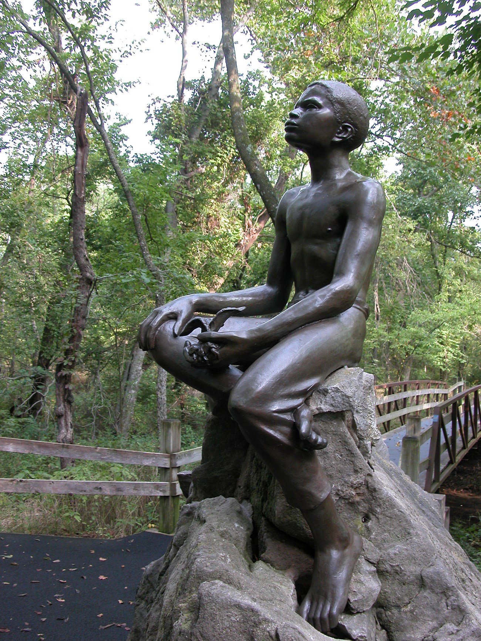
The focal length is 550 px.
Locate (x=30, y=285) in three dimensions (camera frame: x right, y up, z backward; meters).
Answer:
(-3.08, 0.51, -8.09)

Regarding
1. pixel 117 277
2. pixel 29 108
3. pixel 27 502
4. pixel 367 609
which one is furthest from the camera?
pixel 29 108

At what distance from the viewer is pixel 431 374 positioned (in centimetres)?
2031

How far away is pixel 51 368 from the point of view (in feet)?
31.8

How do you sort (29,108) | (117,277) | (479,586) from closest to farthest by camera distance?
(479,586) < (117,277) < (29,108)

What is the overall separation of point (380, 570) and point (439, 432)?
3695mm

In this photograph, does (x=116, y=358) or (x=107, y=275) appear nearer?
(x=107, y=275)

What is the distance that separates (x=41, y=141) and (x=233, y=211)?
11.8 feet

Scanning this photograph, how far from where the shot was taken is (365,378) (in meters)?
2.20

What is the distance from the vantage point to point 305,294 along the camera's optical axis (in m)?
2.46

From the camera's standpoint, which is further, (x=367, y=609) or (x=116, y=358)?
(x=116, y=358)

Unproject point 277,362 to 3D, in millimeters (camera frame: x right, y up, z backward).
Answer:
(133, -150, -1979)

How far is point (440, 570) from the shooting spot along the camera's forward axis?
206 centimetres

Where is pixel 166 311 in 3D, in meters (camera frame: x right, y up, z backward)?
(-0.31, 0.04, -2.32)

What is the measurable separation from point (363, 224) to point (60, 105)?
761 centimetres

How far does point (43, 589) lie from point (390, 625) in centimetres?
281

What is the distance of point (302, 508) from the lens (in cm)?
193

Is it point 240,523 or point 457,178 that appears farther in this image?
point 457,178

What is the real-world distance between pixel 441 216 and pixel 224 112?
28.7 ft

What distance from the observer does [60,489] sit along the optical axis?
5.04m

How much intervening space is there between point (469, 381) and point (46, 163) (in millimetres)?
17636

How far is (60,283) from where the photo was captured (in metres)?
8.32

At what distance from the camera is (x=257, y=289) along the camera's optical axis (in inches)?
105
